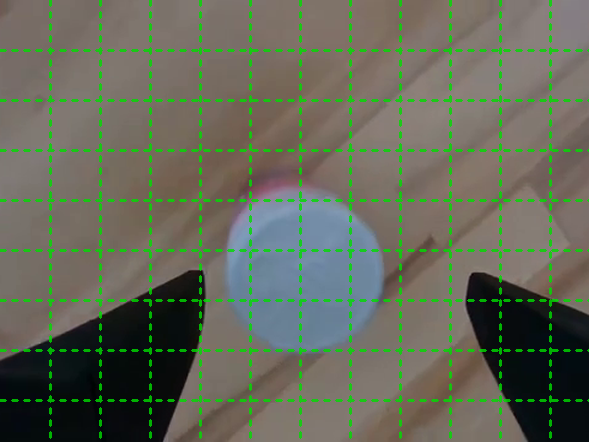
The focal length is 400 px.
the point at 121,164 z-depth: 16cm
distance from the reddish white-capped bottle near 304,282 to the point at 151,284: 10cm
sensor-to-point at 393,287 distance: 18cm
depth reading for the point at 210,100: 16cm
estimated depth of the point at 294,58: 16cm
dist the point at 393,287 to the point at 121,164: 13cm
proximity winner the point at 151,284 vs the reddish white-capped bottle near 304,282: the reddish white-capped bottle near 304,282
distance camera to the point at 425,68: 16cm
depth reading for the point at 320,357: 19cm
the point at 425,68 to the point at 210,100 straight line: 9cm
